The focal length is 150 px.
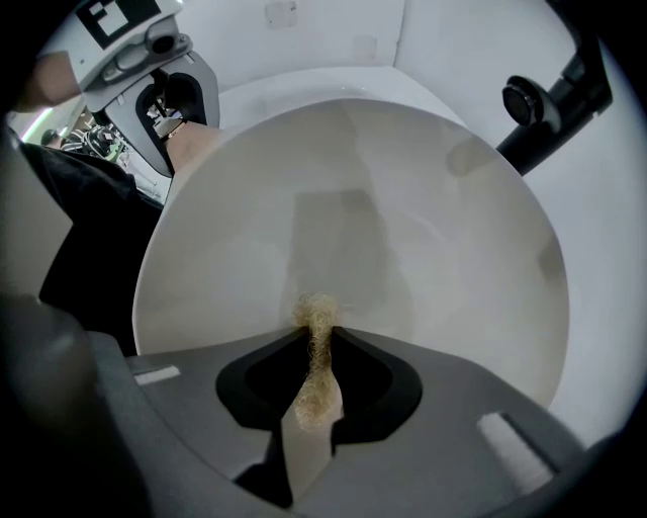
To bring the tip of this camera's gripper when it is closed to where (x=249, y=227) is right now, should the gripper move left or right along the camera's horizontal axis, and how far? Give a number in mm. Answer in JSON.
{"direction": "left", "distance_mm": 55}

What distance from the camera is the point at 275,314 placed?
0.119 metres

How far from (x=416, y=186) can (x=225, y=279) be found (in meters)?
0.191

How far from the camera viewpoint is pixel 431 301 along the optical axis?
119 mm

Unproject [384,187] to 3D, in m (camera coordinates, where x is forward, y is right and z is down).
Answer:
(0.125, 0.053, -0.059)

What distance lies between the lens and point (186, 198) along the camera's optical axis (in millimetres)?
102

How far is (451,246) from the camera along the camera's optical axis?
124mm

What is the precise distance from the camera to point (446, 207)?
0.125 metres

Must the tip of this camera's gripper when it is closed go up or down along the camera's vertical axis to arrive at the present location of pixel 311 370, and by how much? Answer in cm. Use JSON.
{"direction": "down", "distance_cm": 3.7}

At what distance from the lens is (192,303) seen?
0.111 meters

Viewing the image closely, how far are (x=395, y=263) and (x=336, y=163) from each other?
0.327ft

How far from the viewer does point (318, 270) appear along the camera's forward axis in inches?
4.75

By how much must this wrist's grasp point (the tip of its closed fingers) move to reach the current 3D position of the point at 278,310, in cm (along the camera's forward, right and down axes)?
(1.2, -3.1, -0.7)

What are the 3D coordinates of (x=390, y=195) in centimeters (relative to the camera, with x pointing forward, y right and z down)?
(12.5, 5.9, -5.2)

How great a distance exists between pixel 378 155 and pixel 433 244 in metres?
0.097

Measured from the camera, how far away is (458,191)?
11.6 cm

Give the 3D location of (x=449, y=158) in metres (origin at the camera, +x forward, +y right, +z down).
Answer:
(0.107, 0.119, -0.092)

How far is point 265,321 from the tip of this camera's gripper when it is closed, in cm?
4.5

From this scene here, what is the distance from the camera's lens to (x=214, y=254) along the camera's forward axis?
113 millimetres

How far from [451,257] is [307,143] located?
16.8 centimetres

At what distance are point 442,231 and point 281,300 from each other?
16.2 cm

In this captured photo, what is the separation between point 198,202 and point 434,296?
0.739ft
